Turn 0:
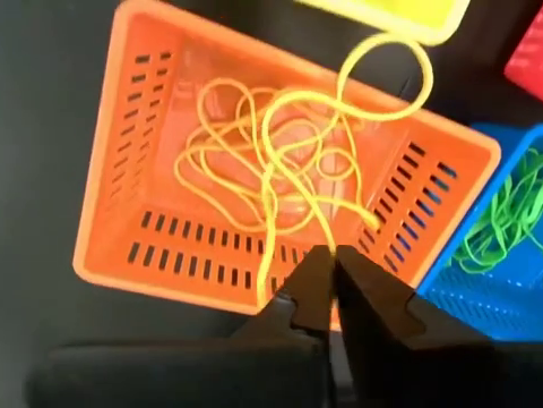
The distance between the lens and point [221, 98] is 18.0 cm.
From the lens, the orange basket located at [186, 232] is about 19.9 cm away.
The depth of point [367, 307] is 7.1 cm.
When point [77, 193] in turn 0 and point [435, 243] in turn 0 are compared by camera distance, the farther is point [77, 193] in turn 0.
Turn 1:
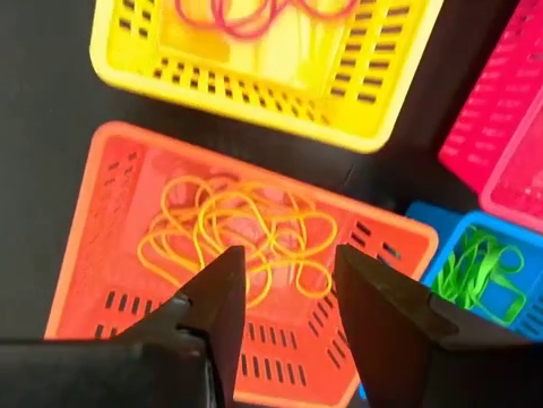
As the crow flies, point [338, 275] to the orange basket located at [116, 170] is 10.1 cm.
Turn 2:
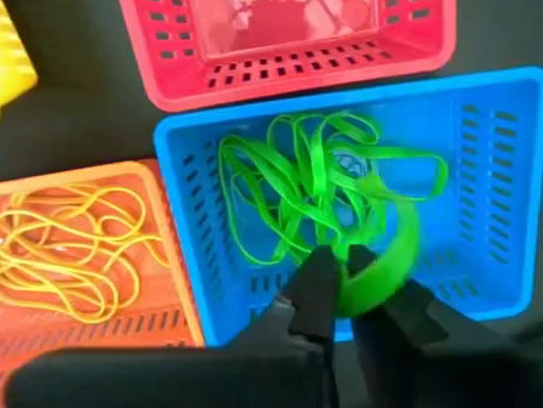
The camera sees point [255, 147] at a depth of 19.3 cm.
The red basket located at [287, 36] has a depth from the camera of 18.7 cm.
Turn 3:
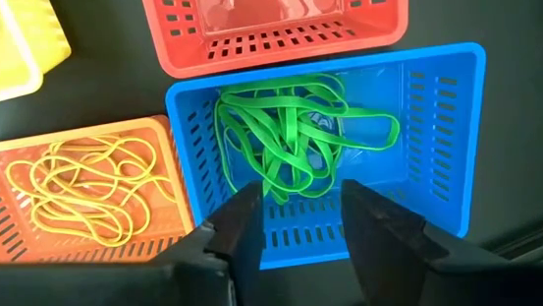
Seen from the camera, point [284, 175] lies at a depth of 22.8 cm.
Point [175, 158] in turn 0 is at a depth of 19.1 cm.
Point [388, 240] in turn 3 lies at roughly 7.1 cm from the camera.
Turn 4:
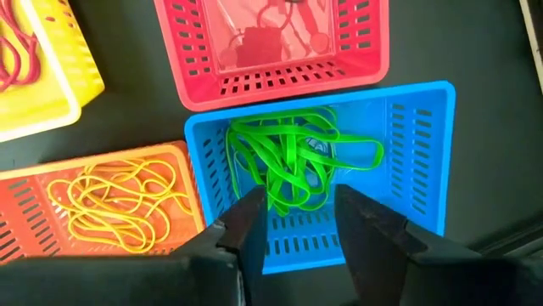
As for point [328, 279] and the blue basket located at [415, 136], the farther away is point [328, 279].
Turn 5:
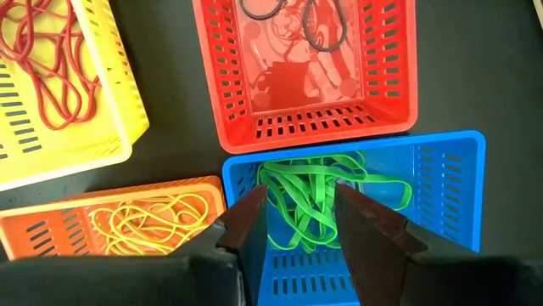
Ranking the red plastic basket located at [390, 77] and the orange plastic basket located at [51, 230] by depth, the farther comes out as the orange plastic basket.
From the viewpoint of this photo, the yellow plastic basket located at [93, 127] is 21.8 cm away.
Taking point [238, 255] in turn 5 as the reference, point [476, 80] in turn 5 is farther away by 14.3 cm.
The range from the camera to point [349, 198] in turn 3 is 9.3 cm.
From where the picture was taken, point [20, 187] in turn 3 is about 21.3 cm away.
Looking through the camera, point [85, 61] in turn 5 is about 20.7 cm away.
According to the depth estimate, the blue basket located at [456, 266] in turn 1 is 22.9 cm from the camera.
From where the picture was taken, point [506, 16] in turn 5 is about 19.2 cm away.
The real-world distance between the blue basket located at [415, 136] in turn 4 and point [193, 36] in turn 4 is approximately 15.8 cm.
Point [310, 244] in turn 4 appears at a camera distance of 20.1 cm.
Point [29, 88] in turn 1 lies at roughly 16.5 cm from the camera.
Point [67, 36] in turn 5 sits 20.1 cm from the camera.
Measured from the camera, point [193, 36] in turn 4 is 16.5 cm away.
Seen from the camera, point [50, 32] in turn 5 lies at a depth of 20.3 cm.
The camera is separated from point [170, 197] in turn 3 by 22.4 cm.
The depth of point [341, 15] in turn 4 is 18.0 cm.
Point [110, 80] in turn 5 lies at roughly 16.0 cm from the camera.
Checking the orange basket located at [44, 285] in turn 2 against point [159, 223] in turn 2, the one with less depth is point [159, 223] in turn 2.
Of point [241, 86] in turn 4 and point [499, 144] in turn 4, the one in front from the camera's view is point [241, 86] in turn 4.
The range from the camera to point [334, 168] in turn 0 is 20.1 cm.
